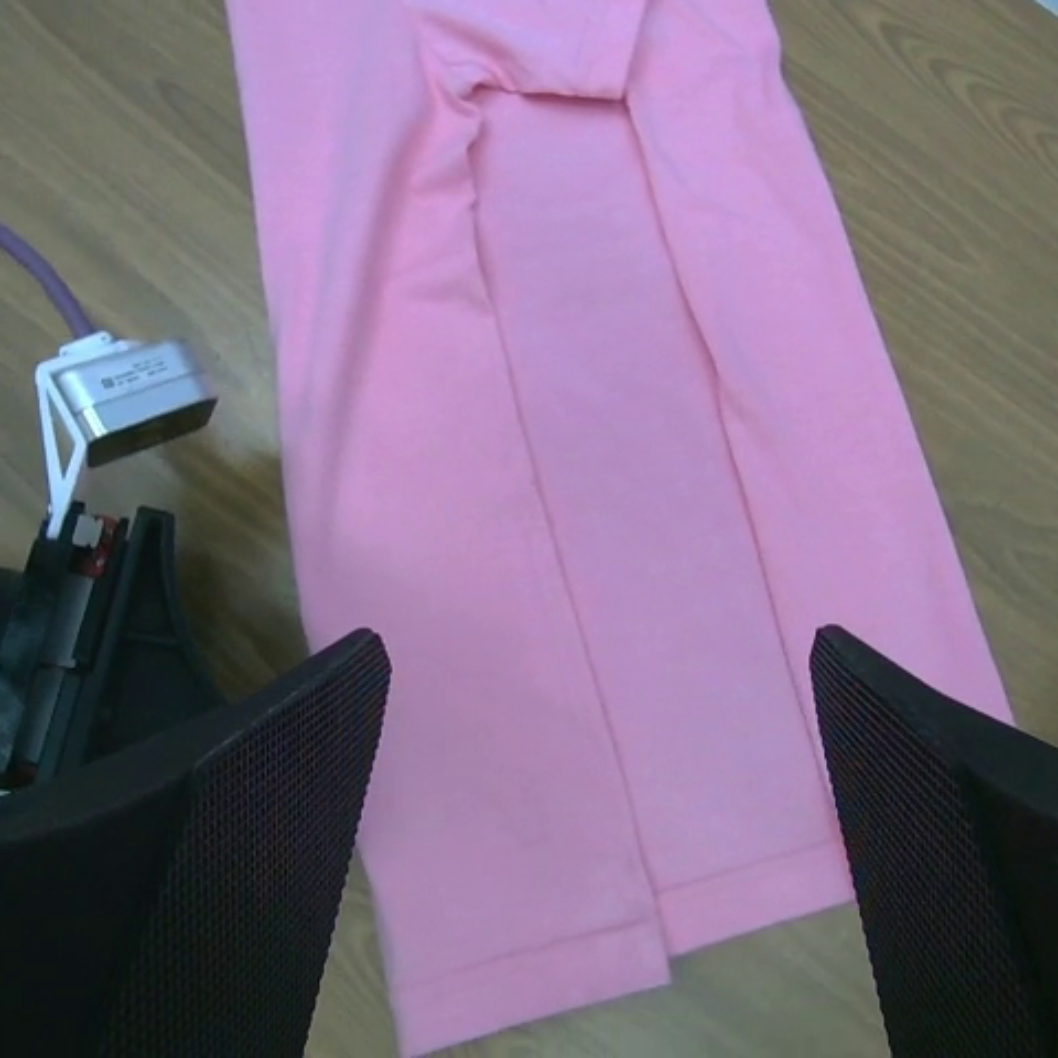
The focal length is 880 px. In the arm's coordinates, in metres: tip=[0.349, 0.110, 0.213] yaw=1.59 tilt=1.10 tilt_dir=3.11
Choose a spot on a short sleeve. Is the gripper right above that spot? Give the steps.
Short sleeve: pixel (516, 45)
Spot straight below the gripper: (574, 699)
Gap right in the image ≈ -0.027 m
Gap up in the image ≈ 0.287 m
Image right, in the arm's axes = (cos(yaw), sin(yaw)) = (cos(1.59), sin(1.59)) = (-0.019, 1.000)
Image up, in the arm's axes = (-sin(yaw), cos(yaw)) = (-1.000, -0.019)
Move = gap right * image right + gap up * image up = -0.027 * (-0.019, 1.000) + 0.287 * (-1.000, -0.019) = (-0.286, -0.032) m
Goal = tip + move = (0.349, 0.110) + (-0.286, -0.032) = (0.063, 0.078) m
Length of the move = sqrt((-0.286)^2 + (-0.032)^2) = 0.288 m
Lined up (within 0.02 m)? 0.288 >= 0.02, so no
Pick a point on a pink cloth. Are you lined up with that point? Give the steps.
Pink cloth: pixel (605, 450)
Spot straight below the gripper: (574, 699)
Gap right in the image ≈ 0.013 m
Gap up in the image ≈ 0.101 m
Image right, in the arm's axes = (cos(yaw), sin(yaw)) = (cos(1.59), sin(1.59)) = (-0.019, 1.000)
Image up, in the arm's axes = (-sin(yaw), cos(yaw)) = (-1.000, -0.019)
Move = gap right * image right + gap up * image up = 0.013 * (-0.019, 1.000) + 0.101 * (-1.000, -0.019) = (-0.101, 0.011) m
Goal = tip + move = (0.349, 0.110) + (-0.101, 0.011) = (0.248, 0.121) m
Length of the move = sqrt((-0.101)^2 + 0.011^2) = 0.102 m
Lined up (within 0.02 m)? 0.102 >= 0.02, so no
